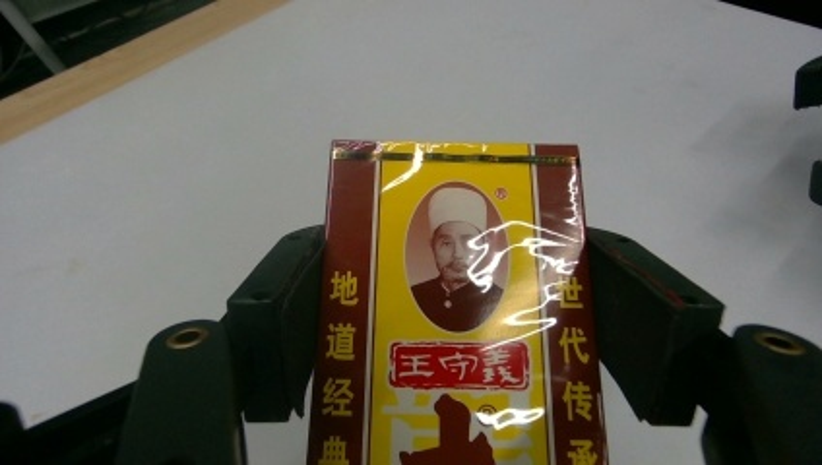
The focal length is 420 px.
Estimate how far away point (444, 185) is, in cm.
8.6
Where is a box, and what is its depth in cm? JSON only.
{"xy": [458, 371], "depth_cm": 7.4}
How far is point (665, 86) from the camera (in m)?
0.253
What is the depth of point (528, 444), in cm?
7.1
